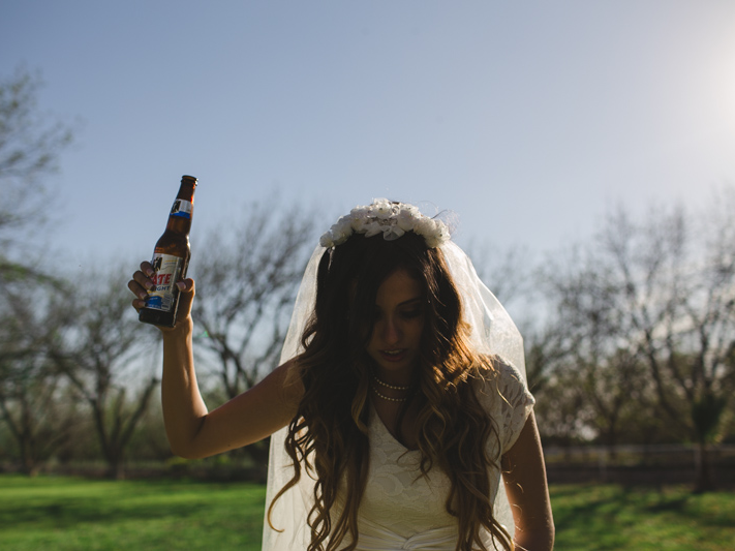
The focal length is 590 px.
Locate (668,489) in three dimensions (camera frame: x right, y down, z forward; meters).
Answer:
(8.53, 6.07, 17.13)

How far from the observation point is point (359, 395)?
2180mm

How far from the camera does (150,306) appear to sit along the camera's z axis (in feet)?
6.62

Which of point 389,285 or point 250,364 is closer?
point 389,285

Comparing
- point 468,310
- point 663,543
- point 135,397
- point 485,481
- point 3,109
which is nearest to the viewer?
point 485,481

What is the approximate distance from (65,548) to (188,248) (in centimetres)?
955

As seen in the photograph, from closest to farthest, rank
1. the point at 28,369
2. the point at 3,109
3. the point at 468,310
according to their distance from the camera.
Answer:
the point at 468,310, the point at 3,109, the point at 28,369

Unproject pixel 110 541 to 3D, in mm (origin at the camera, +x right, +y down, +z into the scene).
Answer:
(-4484, 4629, 10234)

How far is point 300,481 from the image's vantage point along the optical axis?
7.98 ft

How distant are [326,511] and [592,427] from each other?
27470 mm

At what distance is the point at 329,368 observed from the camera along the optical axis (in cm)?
220

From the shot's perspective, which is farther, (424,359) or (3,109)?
(3,109)

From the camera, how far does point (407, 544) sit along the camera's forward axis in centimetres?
203

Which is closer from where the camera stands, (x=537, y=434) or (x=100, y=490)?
(x=537, y=434)

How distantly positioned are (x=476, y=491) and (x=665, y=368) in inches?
862

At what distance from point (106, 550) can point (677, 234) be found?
18.2m

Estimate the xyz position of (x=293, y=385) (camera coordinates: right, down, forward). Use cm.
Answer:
(-28, 41, 222)

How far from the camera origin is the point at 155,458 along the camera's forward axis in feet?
120

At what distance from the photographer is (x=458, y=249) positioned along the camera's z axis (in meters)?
2.75

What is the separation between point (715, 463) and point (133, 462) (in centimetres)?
3231

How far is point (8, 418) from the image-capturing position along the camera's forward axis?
32008 millimetres

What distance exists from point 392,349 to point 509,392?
18.5 inches

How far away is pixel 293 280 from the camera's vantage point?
843 inches
